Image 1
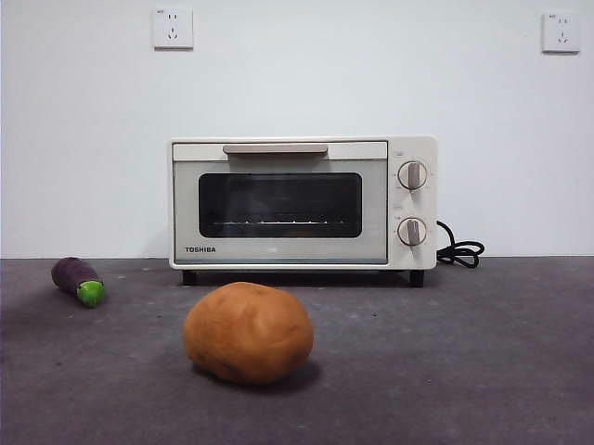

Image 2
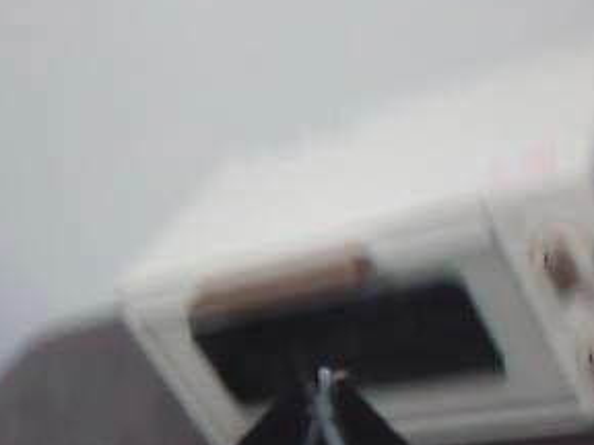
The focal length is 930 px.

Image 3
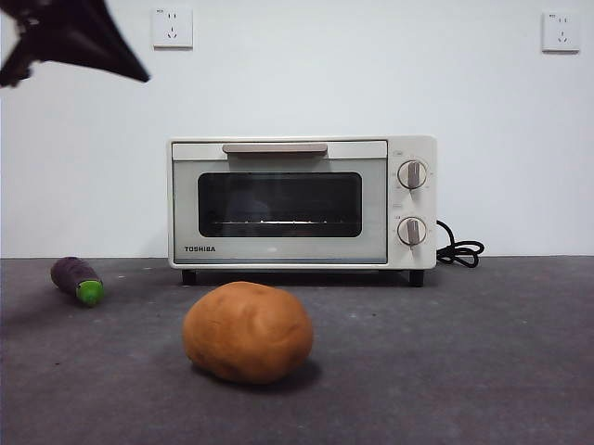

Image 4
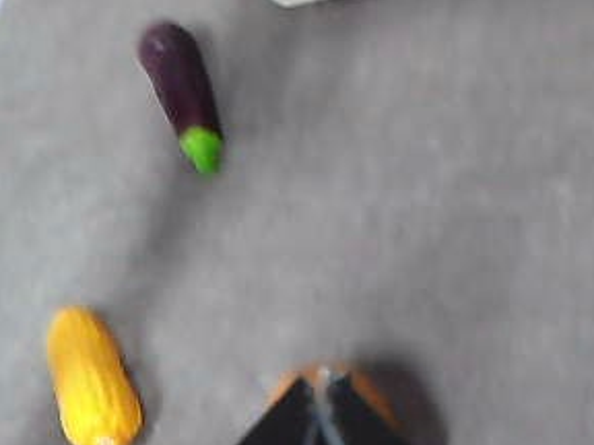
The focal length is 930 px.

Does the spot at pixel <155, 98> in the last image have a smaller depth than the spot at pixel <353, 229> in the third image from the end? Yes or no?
no
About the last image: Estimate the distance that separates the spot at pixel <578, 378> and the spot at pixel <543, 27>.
8.3 inches
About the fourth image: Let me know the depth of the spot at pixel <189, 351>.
23.9 inches
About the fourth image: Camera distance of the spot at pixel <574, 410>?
16.4 inches
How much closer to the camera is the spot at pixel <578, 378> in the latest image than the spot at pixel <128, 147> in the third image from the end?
25.9 inches
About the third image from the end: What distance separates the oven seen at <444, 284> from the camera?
22.3 inches
